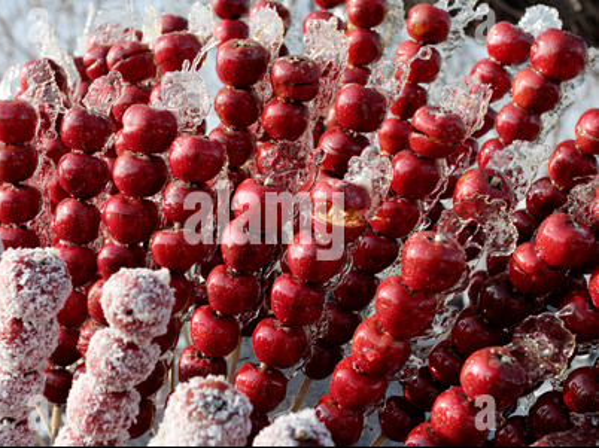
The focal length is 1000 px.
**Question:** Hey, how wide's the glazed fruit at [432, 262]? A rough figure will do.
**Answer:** ~26mm

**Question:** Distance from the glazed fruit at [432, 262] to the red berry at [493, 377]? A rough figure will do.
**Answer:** ~52mm

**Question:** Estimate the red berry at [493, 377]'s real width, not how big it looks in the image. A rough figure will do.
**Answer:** ~26mm

